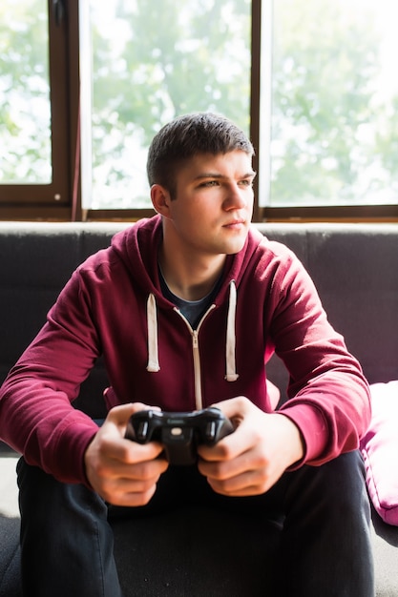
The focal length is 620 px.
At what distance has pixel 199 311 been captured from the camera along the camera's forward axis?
1270 mm

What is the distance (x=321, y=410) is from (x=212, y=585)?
34cm

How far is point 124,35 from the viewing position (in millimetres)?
2314

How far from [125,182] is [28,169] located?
38 cm

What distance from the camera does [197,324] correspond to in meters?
1.25

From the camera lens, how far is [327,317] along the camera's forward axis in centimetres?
158

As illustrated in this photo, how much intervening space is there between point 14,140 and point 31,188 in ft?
0.75

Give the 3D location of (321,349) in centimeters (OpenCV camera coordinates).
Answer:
(21, 9, 109)

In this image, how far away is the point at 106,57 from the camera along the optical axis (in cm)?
233

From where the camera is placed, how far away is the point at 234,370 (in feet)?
4.05

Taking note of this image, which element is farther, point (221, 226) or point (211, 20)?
point (211, 20)

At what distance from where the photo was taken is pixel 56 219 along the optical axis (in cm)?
230

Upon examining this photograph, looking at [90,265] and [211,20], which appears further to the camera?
[211,20]

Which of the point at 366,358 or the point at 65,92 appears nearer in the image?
the point at 366,358

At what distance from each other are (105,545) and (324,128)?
1.68 metres

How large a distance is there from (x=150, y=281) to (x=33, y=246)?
544 millimetres

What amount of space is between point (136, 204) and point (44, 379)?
4.44 feet

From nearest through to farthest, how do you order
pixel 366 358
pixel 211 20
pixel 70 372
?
1. pixel 70 372
2. pixel 366 358
3. pixel 211 20

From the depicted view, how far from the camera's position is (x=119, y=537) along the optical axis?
1105mm

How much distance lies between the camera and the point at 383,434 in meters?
1.27

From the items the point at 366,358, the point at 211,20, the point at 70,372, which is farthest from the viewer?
the point at 211,20

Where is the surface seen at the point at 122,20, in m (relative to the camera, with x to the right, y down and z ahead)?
(-0.28, -1.03, 2.32)

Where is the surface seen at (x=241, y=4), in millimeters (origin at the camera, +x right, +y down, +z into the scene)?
(152, -1041, 2205)
